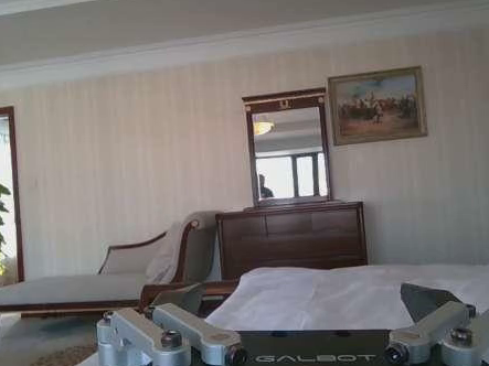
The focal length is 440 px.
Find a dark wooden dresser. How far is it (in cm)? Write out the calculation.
Pixel: (310, 236)
Endpoints: (220, 246), (363, 230)
Apparent size = √((363 − 220)² + (246 − 230)²) = 144 px
True size ≈ 112.4 cm
Distance = focal length × true size / apparent size = 440 × 112.4 / 144 = 343.4 cm
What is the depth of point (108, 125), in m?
4.076
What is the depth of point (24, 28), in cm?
342.0
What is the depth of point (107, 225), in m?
4.064
